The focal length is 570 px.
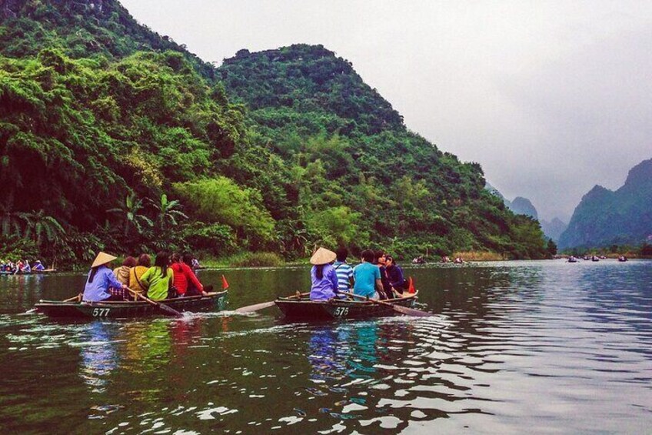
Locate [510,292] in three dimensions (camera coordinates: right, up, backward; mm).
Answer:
(7486, -3019, -23219)

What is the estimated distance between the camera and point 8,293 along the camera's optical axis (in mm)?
21266

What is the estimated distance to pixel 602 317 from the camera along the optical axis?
14602mm

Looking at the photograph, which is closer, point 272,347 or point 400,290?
point 272,347

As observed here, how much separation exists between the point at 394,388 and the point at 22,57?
239ft

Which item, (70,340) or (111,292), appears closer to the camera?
(70,340)

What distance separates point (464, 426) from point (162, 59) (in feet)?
263

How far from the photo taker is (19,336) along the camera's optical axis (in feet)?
36.2

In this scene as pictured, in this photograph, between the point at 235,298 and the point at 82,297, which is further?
the point at 235,298

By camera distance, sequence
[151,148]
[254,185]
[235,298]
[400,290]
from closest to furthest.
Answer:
[400,290] < [235,298] < [151,148] < [254,185]

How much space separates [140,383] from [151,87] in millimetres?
54886

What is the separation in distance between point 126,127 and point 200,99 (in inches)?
808

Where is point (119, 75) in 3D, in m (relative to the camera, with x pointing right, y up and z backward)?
(-20.19, 13.91, -56.09)

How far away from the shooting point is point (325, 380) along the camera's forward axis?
24.0ft

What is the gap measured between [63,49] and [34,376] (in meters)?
71.5

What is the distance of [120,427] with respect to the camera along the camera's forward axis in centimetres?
534

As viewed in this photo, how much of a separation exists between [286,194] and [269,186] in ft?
13.2

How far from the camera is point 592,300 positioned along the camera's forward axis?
19625 mm

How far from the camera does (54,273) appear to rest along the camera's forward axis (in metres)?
35.0

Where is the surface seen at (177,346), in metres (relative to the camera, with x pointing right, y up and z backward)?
(-2.59, -2.25, -10.03)

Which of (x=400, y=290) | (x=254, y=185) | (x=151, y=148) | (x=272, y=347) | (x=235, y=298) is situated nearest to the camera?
(x=272, y=347)

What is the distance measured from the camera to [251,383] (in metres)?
7.20

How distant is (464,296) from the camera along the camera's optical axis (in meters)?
21.2
